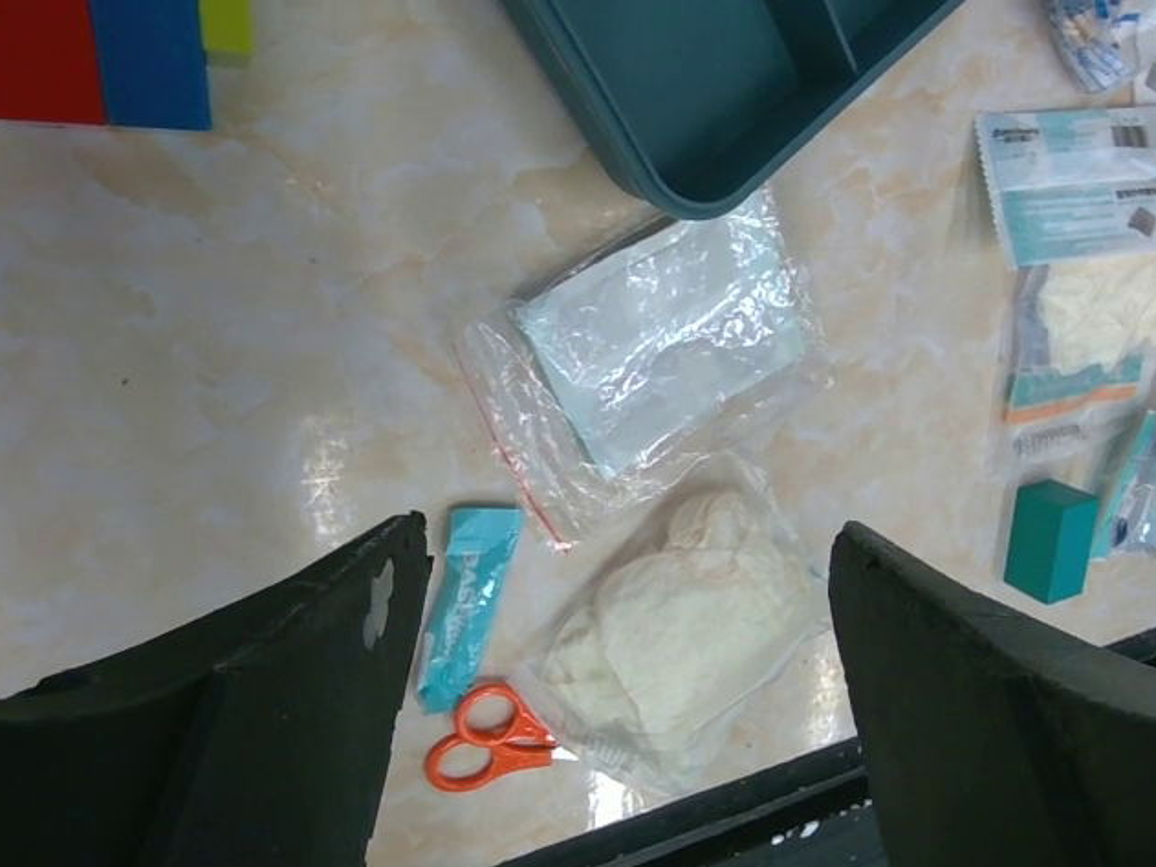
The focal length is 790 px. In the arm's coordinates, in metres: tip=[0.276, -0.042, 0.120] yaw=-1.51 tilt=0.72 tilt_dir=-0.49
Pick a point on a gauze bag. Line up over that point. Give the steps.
Gauze bag: pixel (684, 625)
Spot straight below the gripper: (475, 417)
Offset right in the picture ~ 0.069 m
Offset up in the picture ~ -0.081 m
Picture right, in the arm's axes = (cos(yaw), sin(yaw)) = (cos(-1.51), sin(-1.51)) = (0.061, -0.998)
Picture up, in the arm's axes = (-sin(yaw), cos(yaw)) = (0.998, 0.061)
Move = offset right * picture right + offset up * picture up = 0.069 * (0.061, -0.998) + (-0.081) * (0.998, 0.061) = (-0.077, -0.074) m
New position = tip + move = (0.276, -0.042) + (-0.077, -0.074) = (0.199, -0.116) m
Distance to move = sqrt((-0.077)**2 + (-0.074)**2) = 0.107 m
Lined up to begin with (within 0.02 m)? 0.107 >= 0.02, so no
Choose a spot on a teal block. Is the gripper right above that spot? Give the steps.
Teal block: pixel (1048, 539)
Spot straight below the gripper: (475, 417)
Offset right in the picture ~ 0.258 m
Offset up in the picture ~ -0.081 m
Picture right, in the arm's axes = (cos(yaw), sin(yaw)) = (cos(-1.51), sin(-1.51)) = (0.061, -0.998)
Picture up, in the arm's axes = (-sin(yaw), cos(yaw)) = (0.998, 0.061)
Move = offset right * picture right + offset up * picture up = 0.258 * (0.061, -0.998) + (-0.081) * (0.998, 0.061) = (-0.065, -0.262) m
New position = tip + move = (0.276, -0.042) + (-0.065, -0.262) = (0.211, -0.304) m
Distance to move = sqrt((-0.065)**2 + (-0.262)**2) = 0.270 m
Lined up (within 0.02 m)? 0.270 >= 0.02, so no
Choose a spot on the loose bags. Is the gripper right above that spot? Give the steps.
Loose bags: pixel (629, 539)
Spot straight below the gripper: (475, 417)
Offset right in the picture ~ 0.054 m
Offset up in the picture ~ -0.051 m
Picture right, in the arm's axes = (cos(yaw), sin(yaw)) = (cos(-1.51), sin(-1.51)) = (0.061, -0.998)
Picture up, in the arm's axes = (-sin(yaw), cos(yaw)) = (0.998, 0.061)
Move = offset right * picture right + offset up * picture up = 0.054 * (0.061, -0.998) + (-0.051) * (0.998, 0.061) = (-0.048, -0.057) m
New position = tip + move = (0.276, -0.042) + (-0.048, -0.057) = (0.228, -0.099) m
Distance to move = sqrt((-0.048)**2 + (-0.057)**2) = 0.075 m
Lined up (within 0.02 m)? 0.075 >= 0.02, so no
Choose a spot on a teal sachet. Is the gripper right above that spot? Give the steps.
Teal sachet: pixel (466, 607)
Spot straight below the gripper: (475, 417)
Offset right in the picture ~ -0.007 m
Offset up in the picture ~ -0.062 m
Picture right, in the arm's axes = (cos(yaw), sin(yaw)) = (cos(-1.51), sin(-1.51)) = (0.061, -0.998)
Picture up, in the arm's axes = (-sin(yaw), cos(yaw)) = (0.998, 0.061)
Move = offset right * picture right + offset up * picture up = -0.007 * (0.061, -0.998) + (-0.062) * (0.998, 0.061) = (-0.062, 0.003) m
New position = tip + move = (0.276, -0.042) + (-0.062, 0.003) = (0.214, -0.039) m
Distance to move = sqrt((-0.062)**2 + 0.003**2) = 0.062 m
Lined up (within 0.02 m)? 0.062 >= 0.02, so no
